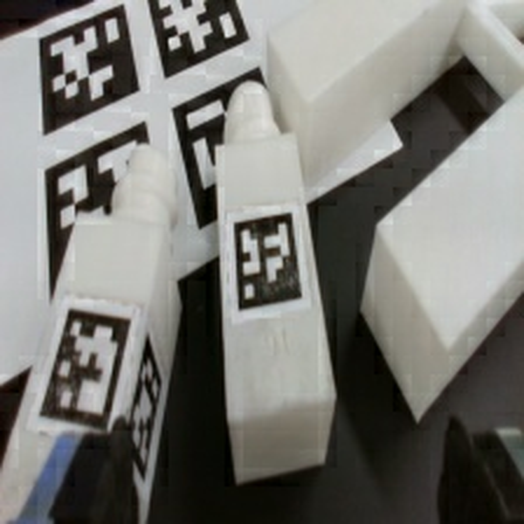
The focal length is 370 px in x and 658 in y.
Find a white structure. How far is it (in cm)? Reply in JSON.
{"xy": [279, 377], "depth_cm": 10.4}
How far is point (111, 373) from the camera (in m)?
0.108
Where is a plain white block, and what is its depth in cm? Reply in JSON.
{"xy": [340, 69], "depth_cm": 14.9}
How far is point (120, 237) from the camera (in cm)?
12.4
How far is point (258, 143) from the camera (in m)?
0.136
